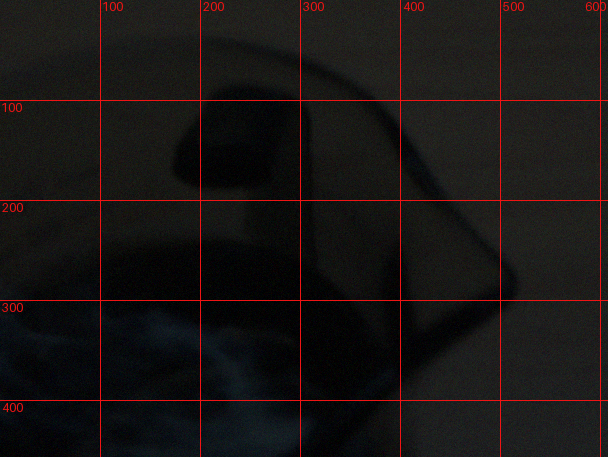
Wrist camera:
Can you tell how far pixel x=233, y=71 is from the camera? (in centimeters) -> 19.4 centimetres.
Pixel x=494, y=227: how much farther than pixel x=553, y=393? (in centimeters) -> 2.3 centimetres.
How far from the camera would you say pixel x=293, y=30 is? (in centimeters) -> 20.2 centimetres.
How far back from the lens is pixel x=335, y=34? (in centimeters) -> 19.9 centimetres.
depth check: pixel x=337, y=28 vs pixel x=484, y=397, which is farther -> Pixel x=337, y=28.
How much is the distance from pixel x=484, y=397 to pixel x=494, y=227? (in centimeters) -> 3.2 centimetres.
